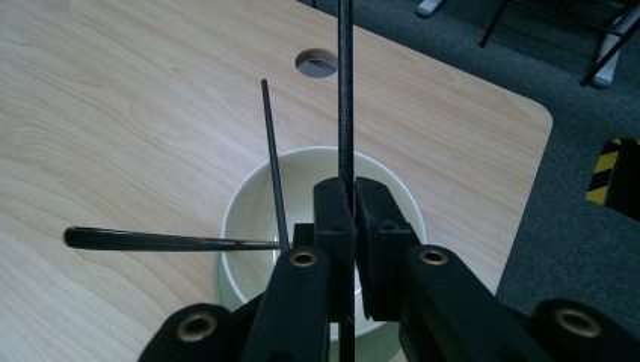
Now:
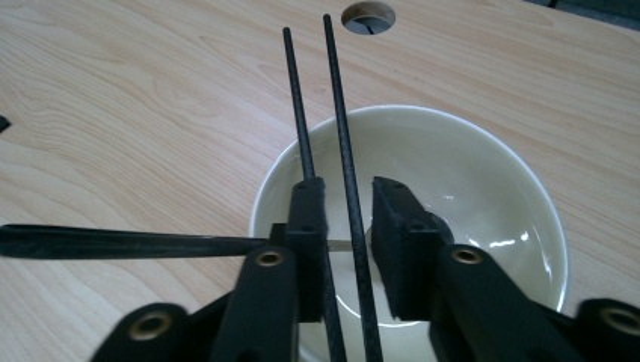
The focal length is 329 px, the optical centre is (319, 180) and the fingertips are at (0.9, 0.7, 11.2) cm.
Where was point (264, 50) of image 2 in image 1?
[230, 85]
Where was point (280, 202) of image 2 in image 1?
[245, 213]
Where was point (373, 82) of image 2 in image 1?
[318, 118]
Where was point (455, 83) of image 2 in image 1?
[381, 123]
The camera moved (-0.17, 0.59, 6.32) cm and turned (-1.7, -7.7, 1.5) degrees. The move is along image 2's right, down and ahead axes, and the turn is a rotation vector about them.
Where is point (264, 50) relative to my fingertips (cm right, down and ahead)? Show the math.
Match in image 1: (230, 85)
Lens distortion: small
Corrected for the turn = (230, 85) rotated by (1.7, 7.7, -1.5) degrees = (273, 79)
Disparity in y = 79 - 50 = 29 px
Pixels from centre = 79 - 180 = -101 px
Depth = (focal length * move down - pixels from centre * move ahead) / disparity = (329 * 0.59 - (-101) * 6.32) / 29 = (194.11 - (-638.32)) / 29 = 832.43 / 29 = 28.7 cm
Right of the camera = (x - centre x) * depth / focal length = (264 - 319) * 28.7 / 329 = -4.8 cm
Down from the camera = (y - centre y) * depth / focal length = (50 - 180) * 28.7 / 329 = -11.3 cm
From the fingertips = (right, down, depth) - fingertips = (-4.8, -11.3, 28.7) - (0.9, 0.7, 11.2) = (-5.7, -12.0, 17.5) cm
Between the fingers? no
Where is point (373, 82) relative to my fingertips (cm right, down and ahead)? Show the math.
Match in image 1: (318, 118)
Lens distortion: small
Corrected for the turn = (318, 118) rotated by (1.7, 7.7, -1.5) degrees = (361, 107)
Disparity in y = 107 - 82 = 25 px
Pixels from centre = 107 - 180 = -73 px
Depth = (focal length * move down - pixels from centre * move ahead) / disparity = (329 * 0.59 - (-73) * 6.32) / 25 = (194.11 - (-461.36)) / 25 = 655.47 / 25 = 26.2 cm
Right of the camera = (x - centre x) * depth / focal length = (373 - 319) * 26.2 / 329 = 4.3 cm
Down from the camera = (y - centre y) * depth / focal length = (82 - 180) * 26.2 / 329 = -7.8 cm
From the fingertips = (right, down, depth) - fingertips = (4.3, -7.8, 26.2) - (0.9, 0.7, 11.2) = (3.4, -8.5, 15.0) cm
Between the fingers? no
